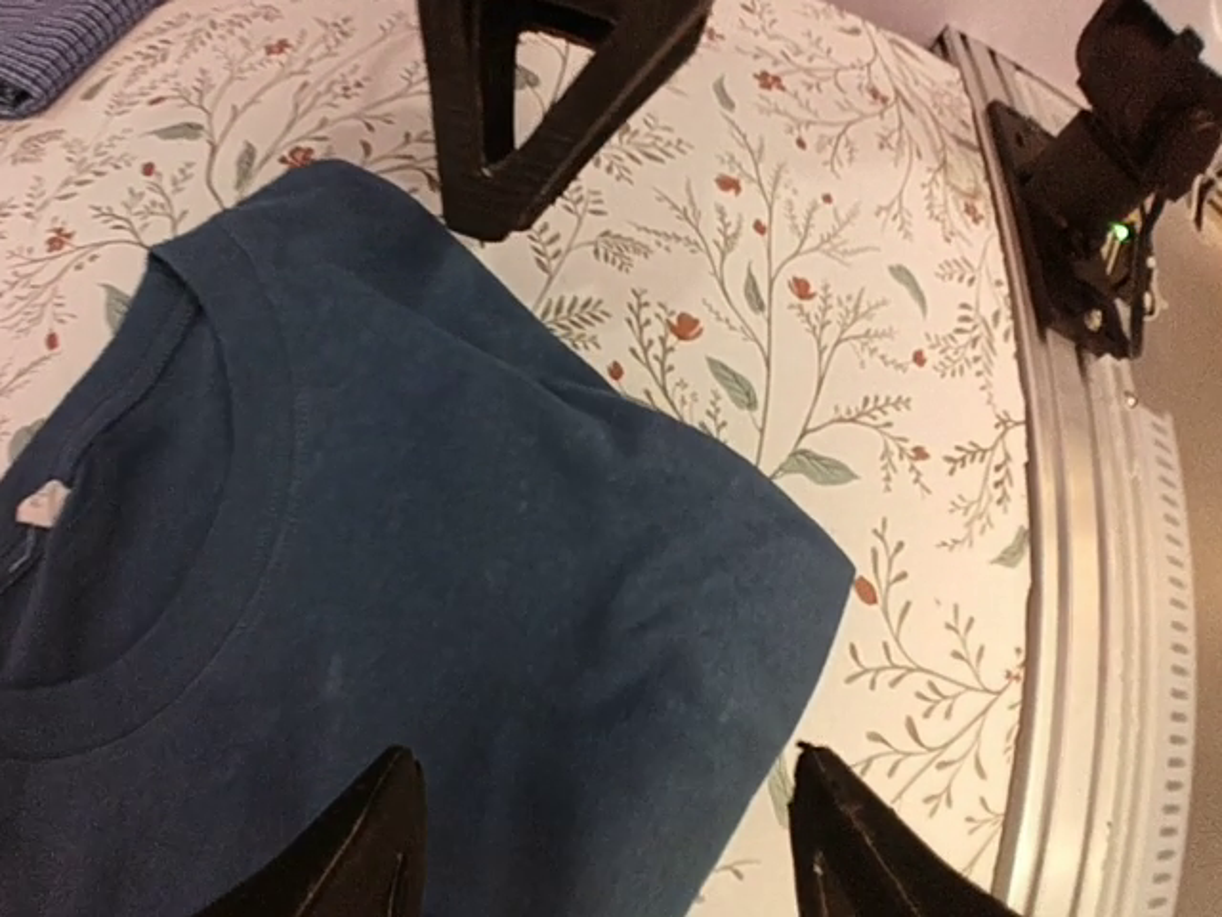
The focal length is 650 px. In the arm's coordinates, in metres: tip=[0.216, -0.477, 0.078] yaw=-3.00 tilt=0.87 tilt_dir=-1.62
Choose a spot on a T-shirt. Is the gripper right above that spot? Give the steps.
T-shirt: pixel (382, 575)
Where the gripper would land: (553, 753)
Error right in the picture ~ -0.046 m
Error up in the picture ~ 0.045 m
Picture right, in the arm's axes = (cos(yaw), sin(yaw)) = (cos(-3.00), sin(-3.00)) = (-0.990, -0.141)
Picture up, in the arm's axes = (-sin(yaw), cos(yaw)) = (0.141, -0.990)
Move = error right * picture right + error up * picture up = -0.046 * (-0.990, -0.141) + 0.045 * (0.141, -0.990) = (0.052, -0.038) m
Goal = tip + move = (0.216, -0.477) + (0.052, -0.038) = (0.268, -0.515) m
Length of the move = sqrt(0.052**2 + (-0.038)**2) = 0.064 m
Lined up (within 0.02 m)? 0.064 >= 0.02, so no
